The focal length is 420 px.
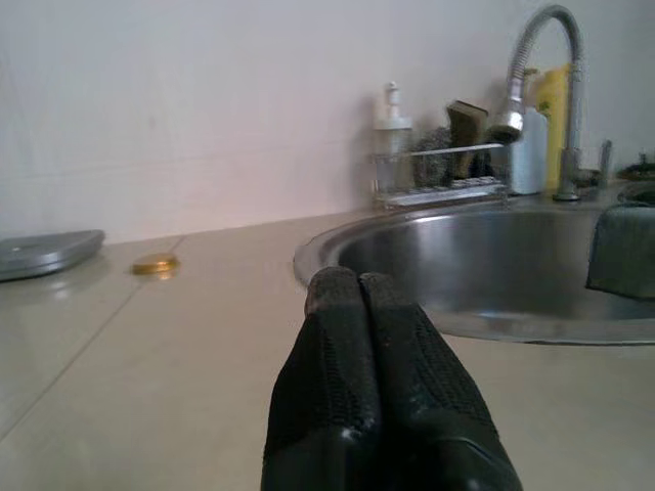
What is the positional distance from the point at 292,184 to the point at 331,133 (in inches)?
3.94

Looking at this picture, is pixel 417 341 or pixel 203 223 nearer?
pixel 417 341

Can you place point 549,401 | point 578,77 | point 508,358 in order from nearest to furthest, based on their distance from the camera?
point 549,401
point 508,358
point 578,77

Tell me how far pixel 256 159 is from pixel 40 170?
30.4 centimetres

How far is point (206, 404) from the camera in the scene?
0.202 metres

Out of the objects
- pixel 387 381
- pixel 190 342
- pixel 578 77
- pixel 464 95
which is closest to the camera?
pixel 387 381

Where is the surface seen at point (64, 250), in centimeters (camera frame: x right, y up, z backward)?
(-32.1, -0.5, -50.0)

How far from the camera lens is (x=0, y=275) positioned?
46.6 centimetres

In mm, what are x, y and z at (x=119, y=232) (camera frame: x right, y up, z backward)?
(-318, 20, -624)

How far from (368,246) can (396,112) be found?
21.5cm

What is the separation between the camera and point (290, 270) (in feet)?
1.322

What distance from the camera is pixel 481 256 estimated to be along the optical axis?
0.610m

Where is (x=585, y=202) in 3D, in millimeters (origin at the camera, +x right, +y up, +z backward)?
(366, 63, -590)

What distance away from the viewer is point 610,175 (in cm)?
73.9

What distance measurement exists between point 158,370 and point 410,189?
0.482 m

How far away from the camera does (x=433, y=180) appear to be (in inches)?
24.95

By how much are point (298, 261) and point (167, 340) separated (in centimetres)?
17.6

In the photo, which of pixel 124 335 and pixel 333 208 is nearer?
pixel 124 335

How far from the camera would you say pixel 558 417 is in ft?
0.538

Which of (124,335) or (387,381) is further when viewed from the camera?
(124,335)

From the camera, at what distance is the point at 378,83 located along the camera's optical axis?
25.32 inches

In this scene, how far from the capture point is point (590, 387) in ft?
0.594

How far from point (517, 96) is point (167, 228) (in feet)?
1.663
